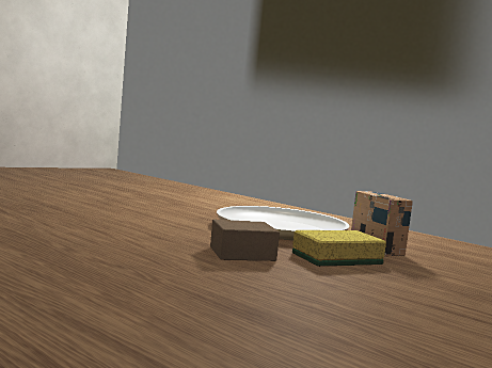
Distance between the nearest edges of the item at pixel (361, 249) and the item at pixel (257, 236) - 3cm
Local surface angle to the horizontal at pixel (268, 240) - 90 deg
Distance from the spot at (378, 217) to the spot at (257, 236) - 18cm
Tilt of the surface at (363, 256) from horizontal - 88 deg
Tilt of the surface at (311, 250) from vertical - 2 deg
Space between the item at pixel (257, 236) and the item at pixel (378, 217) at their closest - 14cm
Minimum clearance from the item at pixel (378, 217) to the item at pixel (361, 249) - 3cm
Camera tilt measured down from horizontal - 6 deg
